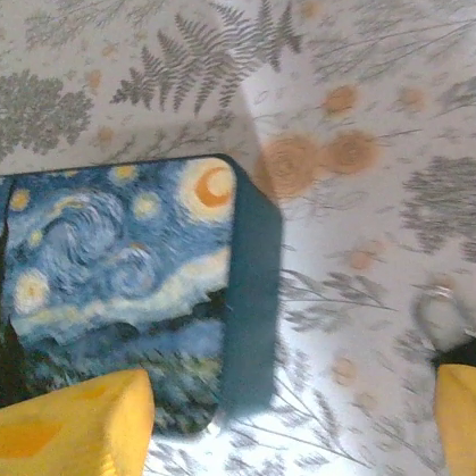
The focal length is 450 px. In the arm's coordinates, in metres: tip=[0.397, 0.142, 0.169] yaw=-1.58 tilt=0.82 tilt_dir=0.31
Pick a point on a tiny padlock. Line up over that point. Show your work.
Tiny padlock: pixel (456, 339)
Going straight down, the gripper lands at: (385, 378)
Gap right in the picture ≈ 0.039 m
Gap up in the picture ≈ 0.019 m
Picture right, in the arm's axes = (cos(yaw), sin(yaw)) = (cos(-1.58), sin(-1.58)) = (-0.009, -1.000)
Picture up, in the arm's axes = (-sin(yaw), cos(yaw)) = (1.000, -0.009)
Move = gap right × picture right + gap up × picture up = 0.039 × (-0.009, -1.000) + 0.019 × (1.000, -0.009) = (0.019, -0.039) m
Target = tip + move = (0.397, 0.142) + (0.019, -0.039) = (0.416, 0.103) m
Length of the move = √(0.019² + (-0.039)²) = 0.043 m
Lined up already (within 0.02 m)? 0.043 ≥ 0.02, so no
